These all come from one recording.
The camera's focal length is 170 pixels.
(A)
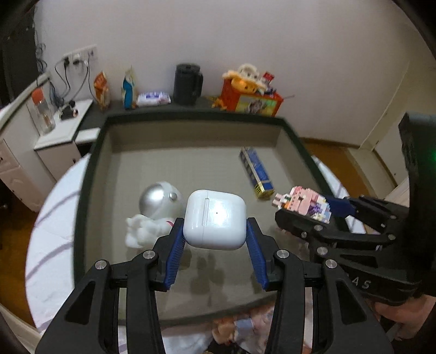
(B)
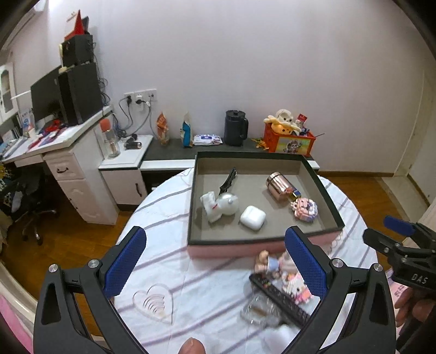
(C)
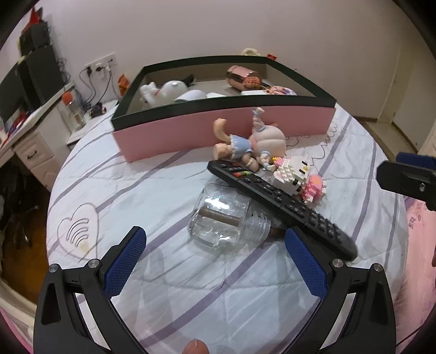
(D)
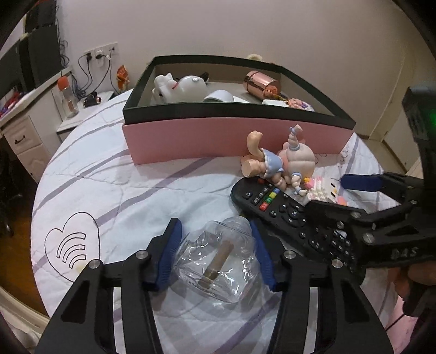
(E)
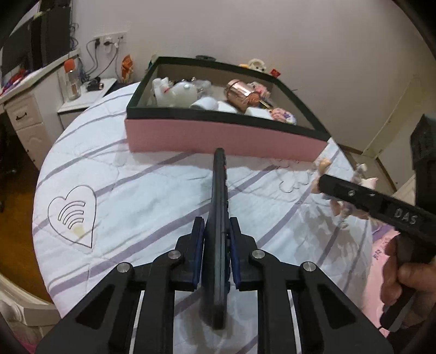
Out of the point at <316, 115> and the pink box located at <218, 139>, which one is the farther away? the point at <316, 115>
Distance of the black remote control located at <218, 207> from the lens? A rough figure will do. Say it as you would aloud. twelve centimetres
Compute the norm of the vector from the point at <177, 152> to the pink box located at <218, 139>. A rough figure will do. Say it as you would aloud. five centimetres
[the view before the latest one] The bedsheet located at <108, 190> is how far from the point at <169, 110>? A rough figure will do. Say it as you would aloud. nine centimetres
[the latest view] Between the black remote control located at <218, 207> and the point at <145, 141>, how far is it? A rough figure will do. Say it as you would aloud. twelve centimetres
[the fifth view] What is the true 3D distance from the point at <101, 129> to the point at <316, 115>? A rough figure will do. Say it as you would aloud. one hundred eighty-four centimetres
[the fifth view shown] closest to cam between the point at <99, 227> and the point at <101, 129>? the point at <99, 227>
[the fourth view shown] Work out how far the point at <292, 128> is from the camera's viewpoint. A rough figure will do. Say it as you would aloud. fourteen centimetres
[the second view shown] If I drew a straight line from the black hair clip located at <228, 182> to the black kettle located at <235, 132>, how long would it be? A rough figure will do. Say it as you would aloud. seventy-six centimetres
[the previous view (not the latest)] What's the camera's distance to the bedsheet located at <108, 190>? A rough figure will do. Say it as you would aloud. thirteen centimetres
